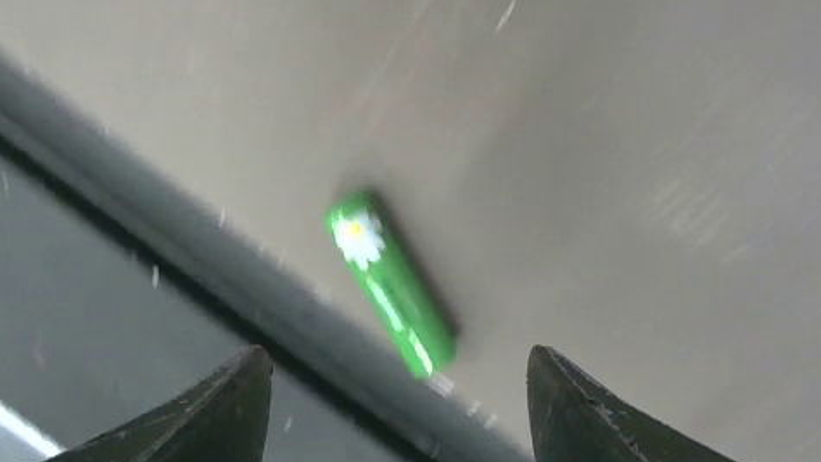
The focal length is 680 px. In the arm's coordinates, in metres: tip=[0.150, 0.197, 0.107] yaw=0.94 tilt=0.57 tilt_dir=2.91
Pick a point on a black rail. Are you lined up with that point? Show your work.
Black rail: pixel (70, 279)
Where the gripper would land: (467, 232)
Error right in the image ≈ -0.169 m
Error up in the image ≈ -0.035 m
Image right, in the arm's axes = (cos(yaw), sin(yaw)) = (cos(0.94), sin(0.94)) = (0.590, 0.808)
Image up, in the arm's axes = (-sin(yaw), cos(yaw)) = (-0.808, 0.590)
Move = error right × image right + error up × image up = -0.169 × (0.590, 0.808) + (-0.035) × (-0.808, 0.590) = (-0.071, -0.157) m
New position = tip + move = (0.150, 0.197) + (-0.071, -0.157) = (0.079, 0.040) m
Length of the move = √((-0.071)² + (-0.157)²) = 0.172 m
Lined up (within 0.02 m)? 0.172 ≥ 0.02, so no
